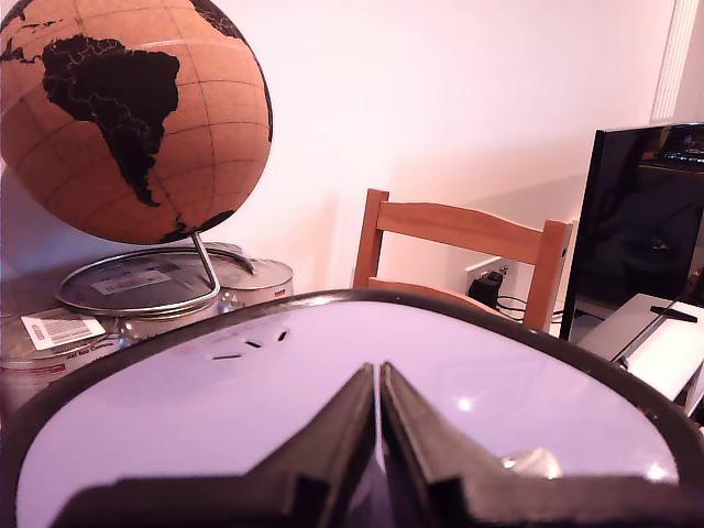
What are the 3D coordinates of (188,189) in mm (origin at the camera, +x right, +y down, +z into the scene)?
(-143, -62, 427)

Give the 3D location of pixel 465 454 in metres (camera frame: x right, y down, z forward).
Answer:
(0.019, 0.033, 0.084)

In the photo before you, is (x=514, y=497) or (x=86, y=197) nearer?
(x=514, y=497)

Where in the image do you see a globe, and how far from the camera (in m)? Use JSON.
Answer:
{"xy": [133, 110], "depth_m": 0.377}

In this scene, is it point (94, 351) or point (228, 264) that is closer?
point (94, 351)

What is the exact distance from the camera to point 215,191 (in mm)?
443

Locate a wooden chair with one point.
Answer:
(463,230)

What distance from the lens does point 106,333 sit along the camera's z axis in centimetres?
42.0

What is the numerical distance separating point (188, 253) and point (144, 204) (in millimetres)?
174

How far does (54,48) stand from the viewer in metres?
0.362

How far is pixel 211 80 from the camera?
0.394 meters

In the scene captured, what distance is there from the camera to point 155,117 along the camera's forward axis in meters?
0.383

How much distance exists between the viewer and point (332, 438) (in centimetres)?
9.1

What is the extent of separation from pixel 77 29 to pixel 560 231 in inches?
21.31

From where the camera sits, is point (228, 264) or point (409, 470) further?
point (228, 264)

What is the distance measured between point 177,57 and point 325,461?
37.1 cm

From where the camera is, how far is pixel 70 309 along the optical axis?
454 millimetres

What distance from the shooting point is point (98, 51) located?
363 millimetres
